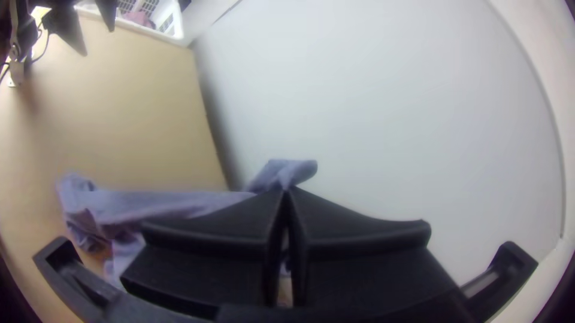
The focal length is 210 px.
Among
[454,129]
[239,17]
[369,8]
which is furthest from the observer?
[239,17]

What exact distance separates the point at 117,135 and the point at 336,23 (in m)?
0.806

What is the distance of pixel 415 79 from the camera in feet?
1.799

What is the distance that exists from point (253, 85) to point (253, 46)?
0.649 ft

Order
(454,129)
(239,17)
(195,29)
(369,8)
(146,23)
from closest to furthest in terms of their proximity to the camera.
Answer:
(454,129) → (369,8) → (146,23) → (239,17) → (195,29)

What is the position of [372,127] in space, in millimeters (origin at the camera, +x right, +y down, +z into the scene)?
(264, -30, 610)

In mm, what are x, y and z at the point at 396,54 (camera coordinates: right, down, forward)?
(363, -276, 580)

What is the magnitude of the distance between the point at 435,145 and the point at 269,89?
25.06 inches

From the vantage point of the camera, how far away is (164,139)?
500 millimetres

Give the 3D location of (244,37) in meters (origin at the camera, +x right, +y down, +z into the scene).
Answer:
(-0.214, -0.486, 0.903)

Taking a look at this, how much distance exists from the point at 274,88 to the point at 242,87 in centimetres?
16.8

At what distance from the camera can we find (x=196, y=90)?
698mm

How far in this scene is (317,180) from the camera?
2.239ft

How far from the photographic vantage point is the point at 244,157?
83.0cm

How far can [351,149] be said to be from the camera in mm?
635

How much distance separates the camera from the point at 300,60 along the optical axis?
29.39 inches

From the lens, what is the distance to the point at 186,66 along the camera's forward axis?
0.701 metres

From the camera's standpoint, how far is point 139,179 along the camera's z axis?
0.387 meters

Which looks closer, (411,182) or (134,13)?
(411,182)

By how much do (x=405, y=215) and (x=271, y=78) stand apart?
70.1 centimetres

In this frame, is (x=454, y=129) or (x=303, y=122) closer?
(x=454, y=129)

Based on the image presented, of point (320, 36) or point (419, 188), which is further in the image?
point (320, 36)

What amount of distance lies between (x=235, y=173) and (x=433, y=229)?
78.8 cm
